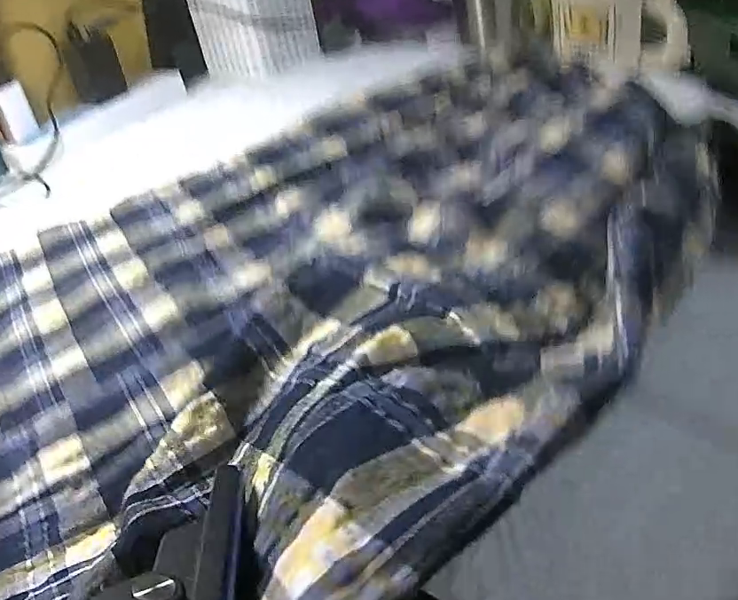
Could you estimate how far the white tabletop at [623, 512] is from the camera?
15.9 cm, roughly.

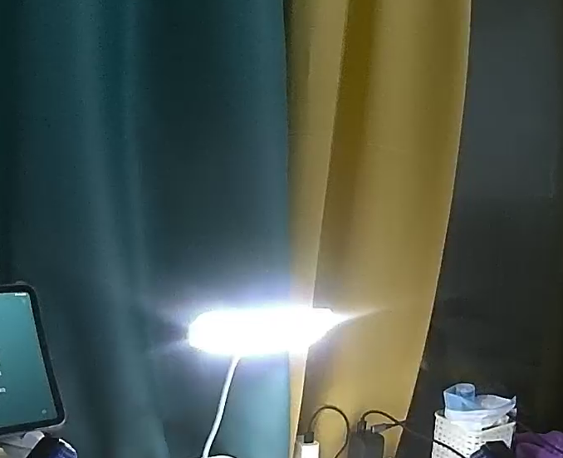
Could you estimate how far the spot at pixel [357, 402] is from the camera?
71.2 cm, roughly.

